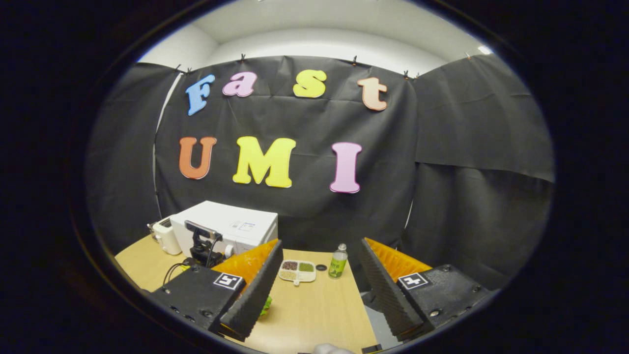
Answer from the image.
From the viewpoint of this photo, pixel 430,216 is 67.6 centimeters away.
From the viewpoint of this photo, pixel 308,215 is 84.2 centimeters away.
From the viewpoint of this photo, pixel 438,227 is 60.7 centimeters away.
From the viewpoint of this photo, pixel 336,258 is 53.7 centimeters away.
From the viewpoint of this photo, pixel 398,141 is 80.2 centimeters away.
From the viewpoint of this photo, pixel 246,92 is 75.4 centimeters away.
